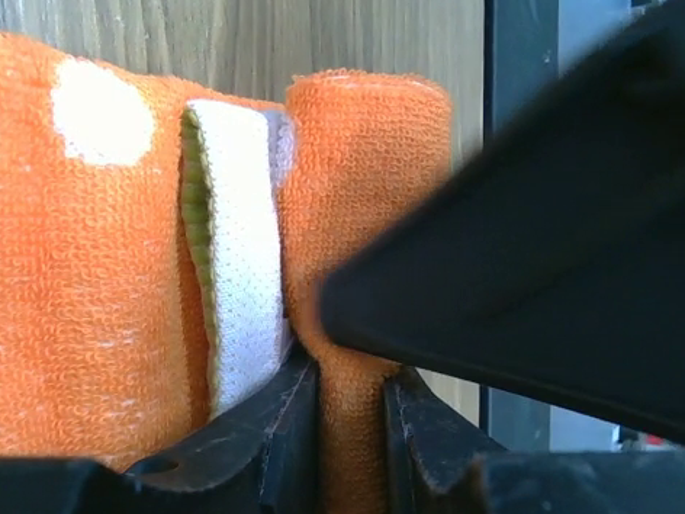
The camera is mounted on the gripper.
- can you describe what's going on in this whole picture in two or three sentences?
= a black gripper is up close to some orange terry cloth, with part of it squeezed between its fingers. there's a white and green piece of fabric next to it and a white spot on the orange cloth at the left. behind it all is a wood-grain surface, with a dark strip off to the right.
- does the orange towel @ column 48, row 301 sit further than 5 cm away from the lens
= yes
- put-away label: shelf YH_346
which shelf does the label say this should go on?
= it should go on shelf YH_346.
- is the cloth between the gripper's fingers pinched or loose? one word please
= pinched
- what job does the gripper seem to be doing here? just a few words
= grasping or handling cloth
